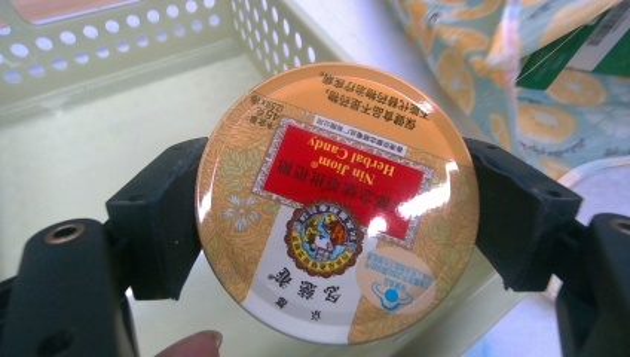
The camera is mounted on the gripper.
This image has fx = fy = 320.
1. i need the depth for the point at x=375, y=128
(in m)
0.073 m
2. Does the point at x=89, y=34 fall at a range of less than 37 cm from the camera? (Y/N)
Y
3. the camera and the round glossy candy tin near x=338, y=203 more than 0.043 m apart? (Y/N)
Y
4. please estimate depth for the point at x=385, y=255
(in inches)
2.8 in
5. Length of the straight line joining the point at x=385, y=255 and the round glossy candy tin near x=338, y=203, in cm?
1.5 cm
